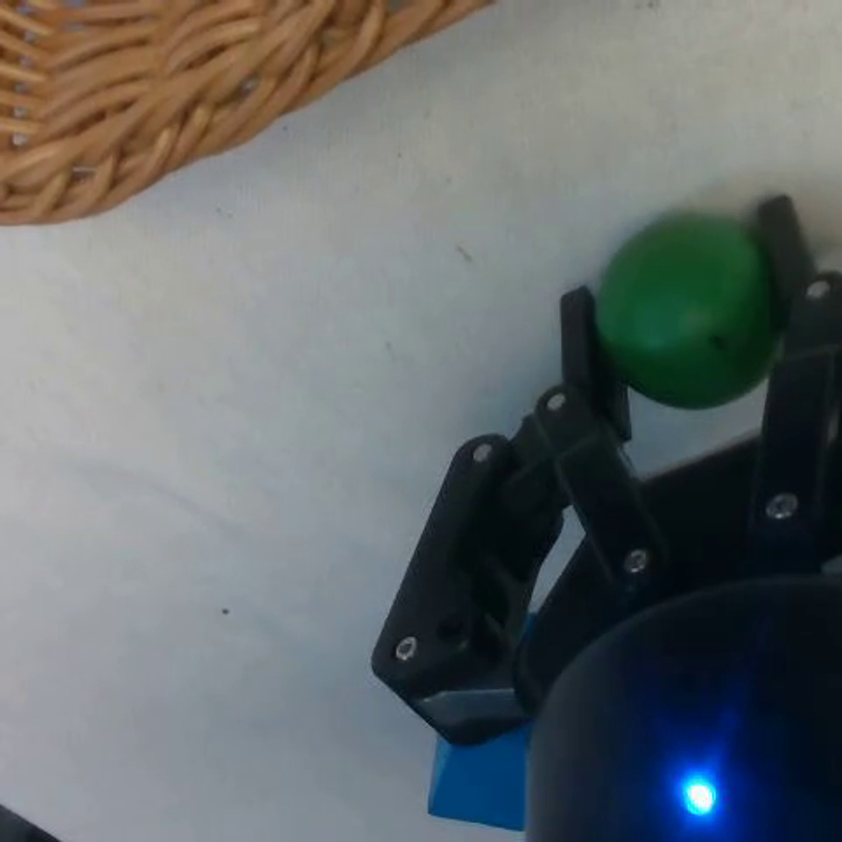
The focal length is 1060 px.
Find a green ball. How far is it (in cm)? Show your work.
Location: (690, 309)
Opposite edges: (670, 215), (700, 409)
Size in pixels = sqrt((700 - 670)**2 + (409 - 215)**2) = 196 px
Actual size ~ 4.5 cm
Distance from the camera = focal length * actual size / size in pixels = 1060 * 4.5 / 196 = 24.3 cm
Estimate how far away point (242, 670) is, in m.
0.382
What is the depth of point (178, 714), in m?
0.403
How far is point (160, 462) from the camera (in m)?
0.314
